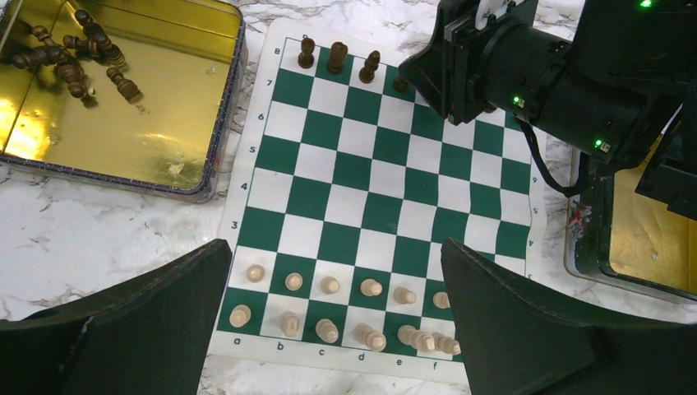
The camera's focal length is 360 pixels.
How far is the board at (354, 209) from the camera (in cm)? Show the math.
Physical size: about 33.1 cm
Endpoints: (231, 182), (540, 252)
Apparent size = sqrt((540 - 231)^2 + (252 - 182)^2) = 317 px
Distance from the camera = focal length * physical size / apparent size = 360 * 33.1 / 317 = 37.6 cm
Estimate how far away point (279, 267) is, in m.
0.326
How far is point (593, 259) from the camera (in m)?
0.354
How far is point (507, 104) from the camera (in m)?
0.253
